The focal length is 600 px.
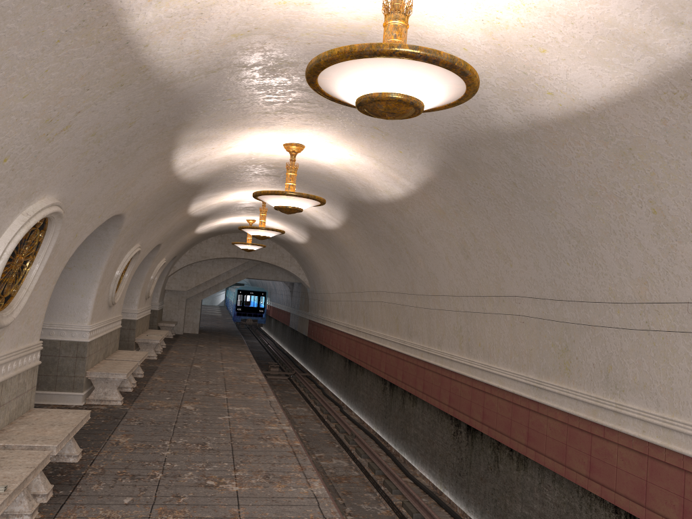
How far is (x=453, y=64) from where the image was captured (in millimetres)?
3098

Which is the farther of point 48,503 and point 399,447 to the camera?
point 399,447

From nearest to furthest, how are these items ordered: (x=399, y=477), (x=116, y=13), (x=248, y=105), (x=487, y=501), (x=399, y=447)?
(x=116, y=13), (x=248, y=105), (x=487, y=501), (x=399, y=477), (x=399, y=447)

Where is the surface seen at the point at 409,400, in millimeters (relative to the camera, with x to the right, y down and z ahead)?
(1227, 2707, 11514)

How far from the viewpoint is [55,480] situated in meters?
5.79

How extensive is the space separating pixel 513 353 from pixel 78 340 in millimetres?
6465

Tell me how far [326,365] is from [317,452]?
7939 mm

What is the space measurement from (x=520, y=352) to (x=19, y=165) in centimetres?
573

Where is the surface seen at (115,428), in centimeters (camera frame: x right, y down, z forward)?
(-306, 225, 796)

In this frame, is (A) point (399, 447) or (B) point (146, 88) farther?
(A) point (399, 447)

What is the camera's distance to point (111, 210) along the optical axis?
739cm

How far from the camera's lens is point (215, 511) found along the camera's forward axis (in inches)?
210

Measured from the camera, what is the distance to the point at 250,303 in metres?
39.7

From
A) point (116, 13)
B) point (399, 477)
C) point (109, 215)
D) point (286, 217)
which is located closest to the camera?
point (116, 13)

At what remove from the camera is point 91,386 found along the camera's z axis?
987 cm

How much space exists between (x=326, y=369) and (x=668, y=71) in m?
17.0

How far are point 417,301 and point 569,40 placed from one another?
7.34 metres

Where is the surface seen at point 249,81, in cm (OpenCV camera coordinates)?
(-88, -163, 548)

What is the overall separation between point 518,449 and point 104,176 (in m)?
5.63

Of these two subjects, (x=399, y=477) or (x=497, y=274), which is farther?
(x=399, y=477)

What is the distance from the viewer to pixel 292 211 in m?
8.10

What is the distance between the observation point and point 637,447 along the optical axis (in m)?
5.29

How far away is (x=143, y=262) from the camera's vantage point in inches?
586
